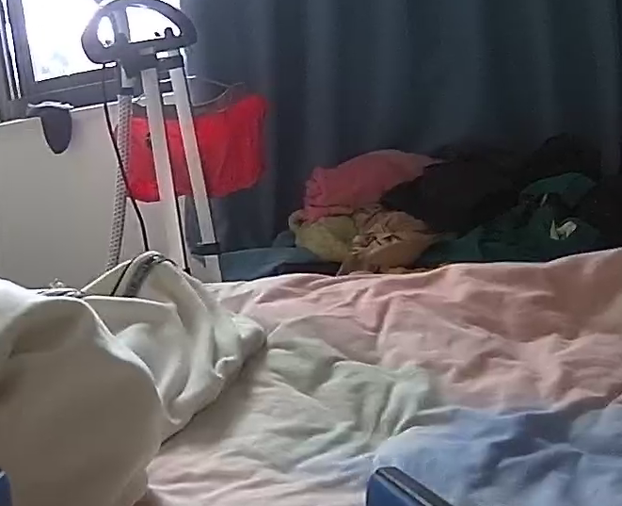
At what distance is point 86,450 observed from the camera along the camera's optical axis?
0.39m

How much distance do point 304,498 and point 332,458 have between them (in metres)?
0.05

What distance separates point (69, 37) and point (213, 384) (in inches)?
69.96

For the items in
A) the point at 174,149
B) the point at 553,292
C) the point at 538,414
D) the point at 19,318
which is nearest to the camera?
the point at 19,318

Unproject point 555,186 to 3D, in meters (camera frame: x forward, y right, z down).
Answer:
(1.387, 0.509, -0.143)

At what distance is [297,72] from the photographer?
180.4 cm

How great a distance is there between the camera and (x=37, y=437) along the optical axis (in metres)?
0.38

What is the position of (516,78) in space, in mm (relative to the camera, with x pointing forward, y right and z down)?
(1731, 540, -452)

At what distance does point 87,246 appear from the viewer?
207.0cm

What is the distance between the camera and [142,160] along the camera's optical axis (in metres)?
1.47

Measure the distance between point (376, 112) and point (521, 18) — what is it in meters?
0.47

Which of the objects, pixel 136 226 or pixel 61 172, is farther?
pixel 61 172

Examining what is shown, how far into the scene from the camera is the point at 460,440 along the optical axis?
0.48m

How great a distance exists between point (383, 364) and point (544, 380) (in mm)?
142

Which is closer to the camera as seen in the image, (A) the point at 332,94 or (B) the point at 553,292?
(B) the point at 553,292

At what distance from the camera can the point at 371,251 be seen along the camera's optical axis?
138.1 cm

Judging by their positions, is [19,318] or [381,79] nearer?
[19,318]

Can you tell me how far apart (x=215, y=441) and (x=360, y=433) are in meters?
0.11

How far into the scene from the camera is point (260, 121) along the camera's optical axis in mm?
1477

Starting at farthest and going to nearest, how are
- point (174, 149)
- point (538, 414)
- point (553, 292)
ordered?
point (174, 149) → point (553, 292) → point (538, 414)

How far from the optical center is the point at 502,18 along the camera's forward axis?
170.2 centimetres

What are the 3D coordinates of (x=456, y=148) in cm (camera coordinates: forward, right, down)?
(174.9, 37.5, -26.7)

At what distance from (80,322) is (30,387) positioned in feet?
0.18
